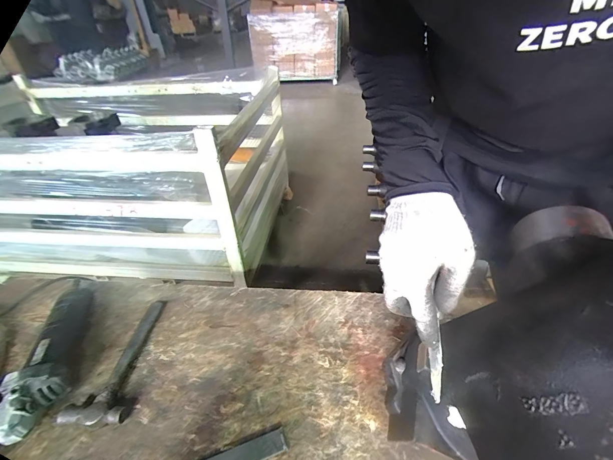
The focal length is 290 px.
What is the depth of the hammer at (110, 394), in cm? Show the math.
Edges: (165, 300), (59, 424)
Physical size across the line of sight ≈ 29.5 cm
Apparent size = √((165 − 59)² + (424 − 300)²) = 163 px
Depth = focal length × physical size / apparent size = 290 × 29.5 / 163 = 52.5 cm
